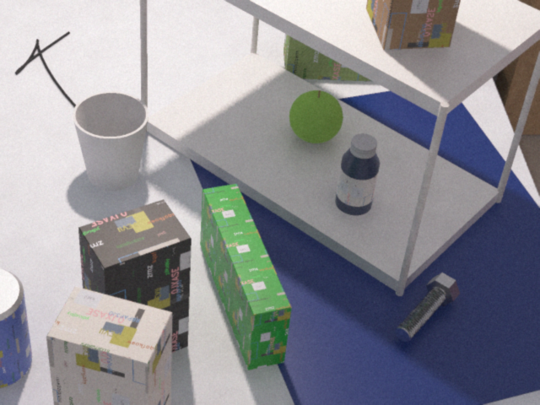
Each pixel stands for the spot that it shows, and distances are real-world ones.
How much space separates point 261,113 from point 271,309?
40.9cm

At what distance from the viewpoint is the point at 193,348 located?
44.15 inches

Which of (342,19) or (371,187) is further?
(371,187)

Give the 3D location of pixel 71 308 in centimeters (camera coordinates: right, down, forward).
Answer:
(-17.3, 9.2, 91.2)

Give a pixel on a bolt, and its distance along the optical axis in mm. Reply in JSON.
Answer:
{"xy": [423, 311], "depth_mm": 1149}

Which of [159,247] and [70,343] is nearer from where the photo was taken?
[70,343]

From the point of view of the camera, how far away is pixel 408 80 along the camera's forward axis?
1034mm

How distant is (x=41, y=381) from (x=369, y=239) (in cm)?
41.1

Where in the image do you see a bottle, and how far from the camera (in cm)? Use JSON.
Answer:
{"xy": [358, 175], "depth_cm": 121.7}

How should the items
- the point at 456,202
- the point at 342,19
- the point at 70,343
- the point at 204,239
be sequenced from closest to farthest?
the point at 70,343 < the point at 342,19 < the point at 204,239 < the point at 456,202

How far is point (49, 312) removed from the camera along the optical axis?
1.142m

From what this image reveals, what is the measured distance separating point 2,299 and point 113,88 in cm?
49.7

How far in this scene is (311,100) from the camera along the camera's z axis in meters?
1.316

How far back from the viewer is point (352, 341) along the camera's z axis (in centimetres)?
114.2

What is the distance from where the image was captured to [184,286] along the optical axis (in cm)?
105.1

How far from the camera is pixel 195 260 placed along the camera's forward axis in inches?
47.82

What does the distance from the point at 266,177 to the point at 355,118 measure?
174 millimetres

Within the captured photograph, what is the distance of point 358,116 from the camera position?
140.0 centimetres

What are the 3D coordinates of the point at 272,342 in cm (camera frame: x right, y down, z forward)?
(0.2, 14.4, 108.1)
